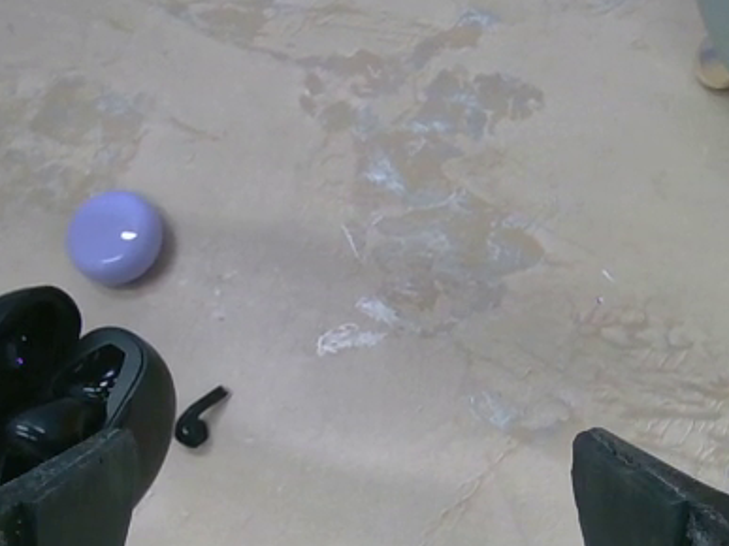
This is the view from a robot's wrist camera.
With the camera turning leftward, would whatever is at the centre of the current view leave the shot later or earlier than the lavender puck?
Earlier.

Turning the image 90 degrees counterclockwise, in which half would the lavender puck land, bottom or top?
Bottom.

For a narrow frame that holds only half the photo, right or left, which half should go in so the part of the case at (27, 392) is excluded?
Right.

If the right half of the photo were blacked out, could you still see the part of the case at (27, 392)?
Yes.

